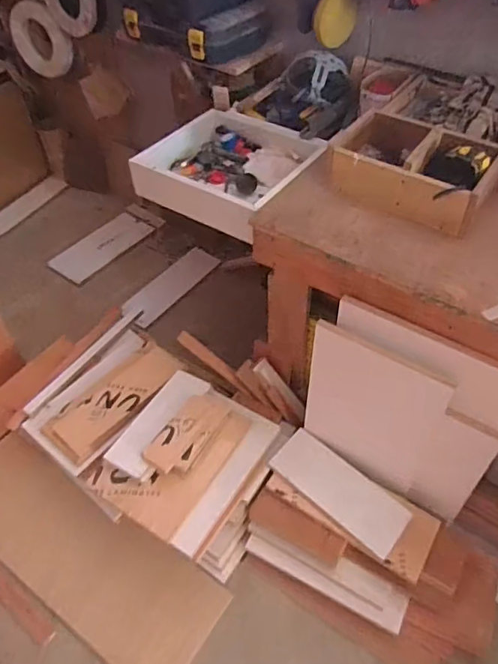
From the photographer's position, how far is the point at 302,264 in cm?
117.6

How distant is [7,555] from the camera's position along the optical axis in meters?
1.536

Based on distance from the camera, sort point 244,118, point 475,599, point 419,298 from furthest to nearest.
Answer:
point 244,118, point 475,599, point 419,298

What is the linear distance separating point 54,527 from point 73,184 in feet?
5.632

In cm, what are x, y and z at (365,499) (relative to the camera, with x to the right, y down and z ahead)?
(30.8, 43.9, 137.9)

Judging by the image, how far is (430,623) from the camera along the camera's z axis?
1.303m

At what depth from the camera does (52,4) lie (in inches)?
78.10

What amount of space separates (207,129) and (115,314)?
72.0 centimetres

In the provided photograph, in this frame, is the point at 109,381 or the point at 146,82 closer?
the point at 109,381

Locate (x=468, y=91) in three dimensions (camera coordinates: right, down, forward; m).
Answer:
(0.576, -0.631, 1.298)

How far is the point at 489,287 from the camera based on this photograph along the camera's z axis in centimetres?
97.4

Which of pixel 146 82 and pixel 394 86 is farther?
pixel 146 82

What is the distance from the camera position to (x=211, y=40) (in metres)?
1.507

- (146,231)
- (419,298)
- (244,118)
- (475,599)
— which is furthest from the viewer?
(146,231)

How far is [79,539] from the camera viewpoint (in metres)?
1.532

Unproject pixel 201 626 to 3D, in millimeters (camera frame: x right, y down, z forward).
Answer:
(-120, 752, 1383)

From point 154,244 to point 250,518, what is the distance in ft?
4.394

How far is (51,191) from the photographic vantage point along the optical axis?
8.636ft

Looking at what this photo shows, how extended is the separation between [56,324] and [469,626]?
1790mm

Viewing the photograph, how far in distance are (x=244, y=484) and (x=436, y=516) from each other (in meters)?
0.506

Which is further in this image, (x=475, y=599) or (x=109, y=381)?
(x=109, y=381)

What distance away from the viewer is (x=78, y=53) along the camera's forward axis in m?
2.211

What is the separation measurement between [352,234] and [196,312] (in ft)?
3.458
